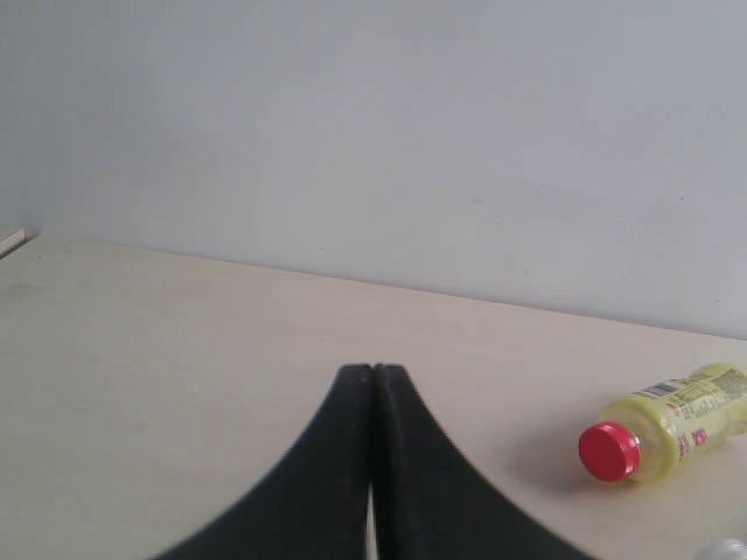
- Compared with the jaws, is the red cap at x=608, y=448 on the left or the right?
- right
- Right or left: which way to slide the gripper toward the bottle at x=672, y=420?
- right
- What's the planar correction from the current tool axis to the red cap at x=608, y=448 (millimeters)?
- right 172 mm, then down 210 mm
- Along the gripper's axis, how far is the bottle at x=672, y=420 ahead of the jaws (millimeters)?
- 266 mm
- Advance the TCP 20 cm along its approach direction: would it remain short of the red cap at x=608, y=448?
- yes
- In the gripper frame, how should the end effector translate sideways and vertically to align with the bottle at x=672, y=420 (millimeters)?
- right 226 mm, then down 200 mm
